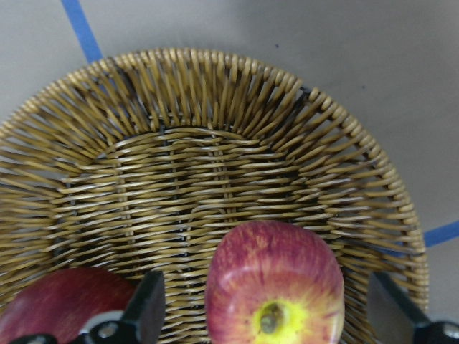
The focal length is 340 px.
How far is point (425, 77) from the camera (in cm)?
18.6
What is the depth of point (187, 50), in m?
0.150
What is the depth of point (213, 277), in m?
0.147
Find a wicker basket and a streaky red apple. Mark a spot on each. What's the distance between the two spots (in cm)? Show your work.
Wicker basket: pixel (216, 92), depth: about 16.8 cm
Streaky red apple: pixel (277, 286), depth: about 13.7 cm
Gap in the image plane: about 9.0 cm
Depth gap = 16.8 - 13.7 = 3.1 cm
Total distance = sqrt(gap in the image plane^2 + depth gap^2) = sqrt(9.0^2 + 3.1^2) = 9.5 cm
